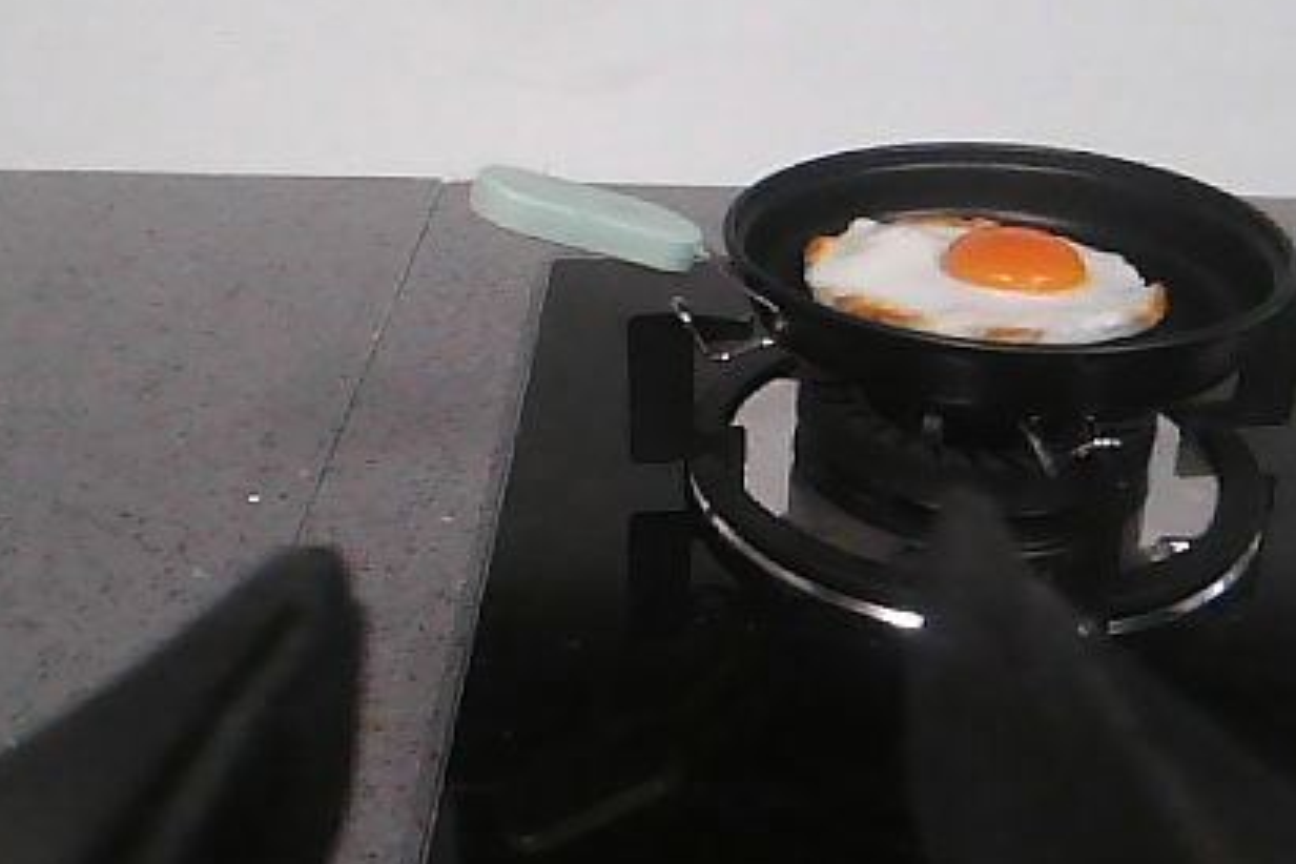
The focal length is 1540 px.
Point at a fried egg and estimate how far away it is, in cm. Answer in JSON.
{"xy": [985, 279], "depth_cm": 46.5}
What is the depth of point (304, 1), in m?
0.71
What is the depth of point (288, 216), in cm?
69.9
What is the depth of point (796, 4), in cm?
70.6
